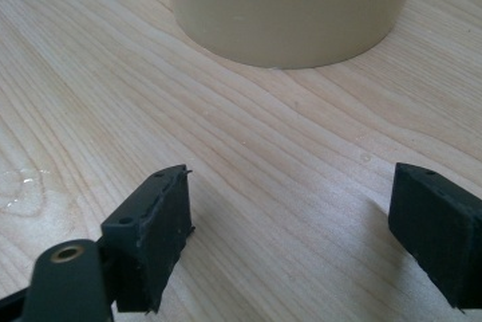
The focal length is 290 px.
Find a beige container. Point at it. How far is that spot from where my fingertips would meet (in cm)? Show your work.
Where the fingertips would meet: at (287, 177), depth ≈ 11.2 cm
Beige container: at (273, 34), depth ≈ 12.6 cm
Forward = object depth − fingertip depth = 12.6 − 11.2 = 1.4 cm
Right of the fingertips ≈ -0.5 cm
Down from the fingertips ≈ -6.1 cm
Distance = √(forward² + right² + down²) = √(1.4² + (-0.5)² + (-6.1)²) = 6.3 cm
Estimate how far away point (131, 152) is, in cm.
12.0
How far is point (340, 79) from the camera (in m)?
0.139
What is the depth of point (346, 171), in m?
0.115
